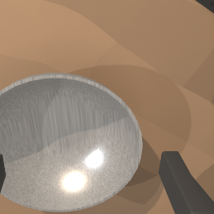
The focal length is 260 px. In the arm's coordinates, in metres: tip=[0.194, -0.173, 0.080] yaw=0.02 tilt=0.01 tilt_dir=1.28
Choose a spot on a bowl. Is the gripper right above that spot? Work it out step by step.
Bowl: at (60, 141)
Spot straight below the gripper: (77, 79)
Error right in the image ≈ -0.021 m
Error up in the image ≈ -0.088 m
Image right, in the arm's axes = (cos(yaw), sin(yaw)) = (cos(0.02), sin(0.02)) = (1.000, 0.020)
Image up, in the arm's axes = (-sin(yaw), cos(yaw)) = (-0.020, 1.000)
Move = error right × image right + error up × image up = -0.021 × (1.000, 0.020) + (-0.088) × (-0.020, 1.000) = (-0.019, -0.088) m
New position = tip + move = (0.194, -0.173) + (-0.019, -0.088) = (0.175, -0.261) m
Distance to move = √((-0.019)² + (-0.088)²) = 0.090 m
Lined up (within 0.02 m)? 0.090 ≥ 0.02, so no
